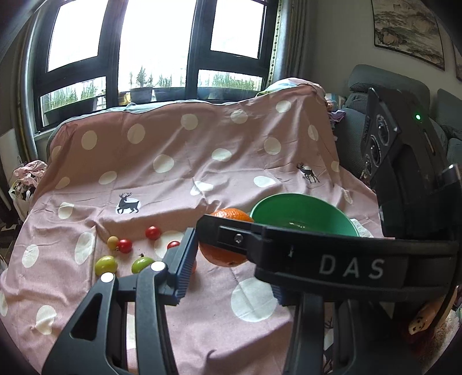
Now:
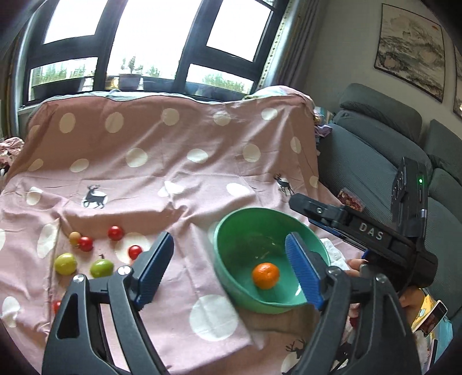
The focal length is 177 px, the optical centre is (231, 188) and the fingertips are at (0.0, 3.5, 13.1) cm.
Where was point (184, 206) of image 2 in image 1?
[217, 201]
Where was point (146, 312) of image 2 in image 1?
[187, 303]
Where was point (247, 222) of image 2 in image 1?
[277, 208]
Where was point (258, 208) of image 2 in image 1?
[286, 194]
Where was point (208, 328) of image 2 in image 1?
[249, 310]
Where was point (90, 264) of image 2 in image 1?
[130, 264]
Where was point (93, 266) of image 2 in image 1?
[134, 265]
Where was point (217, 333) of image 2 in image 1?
[258, 314]
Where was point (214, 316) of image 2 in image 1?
[254, 298]
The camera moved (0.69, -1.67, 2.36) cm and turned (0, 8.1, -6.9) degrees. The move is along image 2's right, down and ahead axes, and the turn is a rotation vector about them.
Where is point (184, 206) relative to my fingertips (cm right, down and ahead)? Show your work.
Same point in image 1: (217, 201)
Lens distortion: small
Without the rotation = (217, 201) rotated by (0, -8.1, 6.9) degrees = (190, 198)
Parallax in y = 198 - 206 = -8 px, too small to triangulate
Depth ~ 35.3 cm
Right of the camera ~ -9.6 cm
Down from the camera ~ 3.7 cm
Offset = (right, down, depth) - fingertips = (-9.6, 3.7, 35.3) - (0.0, 3.5, 13.1) = (-9.6, 0.2, 22.2) cm
Between the fingers? no
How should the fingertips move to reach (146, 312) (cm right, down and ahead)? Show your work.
Same point in image 1: (187, 303)
Lens distortion: too large to triangulate
Depth ~ 18.4 cm
Right of the camera ~ -12.1 cm
Down from the camera ~ 17.7 cm
Offset = (right, down, depth) - fingertips = (-12.1, 17.7, 18.4) - (0.0, 3.5, 13.1) = (-12.1, 14.2, 5.3) cm
Between the fingers? no
